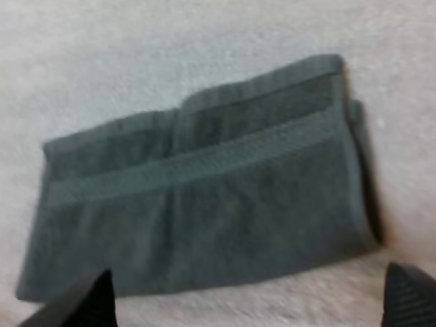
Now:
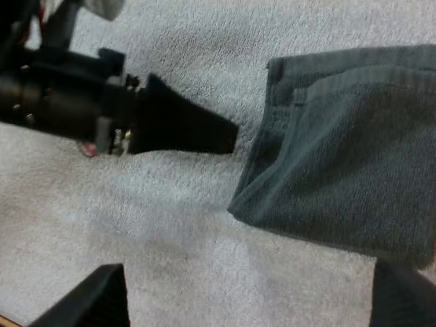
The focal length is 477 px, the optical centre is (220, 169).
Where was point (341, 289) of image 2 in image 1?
out of view
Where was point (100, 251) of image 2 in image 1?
out of view
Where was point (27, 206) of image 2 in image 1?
out of view
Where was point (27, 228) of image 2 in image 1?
out of view
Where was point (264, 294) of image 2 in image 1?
out of view
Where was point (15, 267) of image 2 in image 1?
out of view
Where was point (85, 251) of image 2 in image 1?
out of view
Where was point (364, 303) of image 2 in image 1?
out of view
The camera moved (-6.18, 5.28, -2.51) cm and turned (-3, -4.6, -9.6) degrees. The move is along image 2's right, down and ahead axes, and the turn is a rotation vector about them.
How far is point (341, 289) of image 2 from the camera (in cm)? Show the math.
Same point in image 1: out of view, so can't triangulate
Depth ≈ 35.0 cm
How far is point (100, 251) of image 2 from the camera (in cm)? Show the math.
Same point in image 1: out of view, so can't triangulate
Depth ≈ 46.5 cm
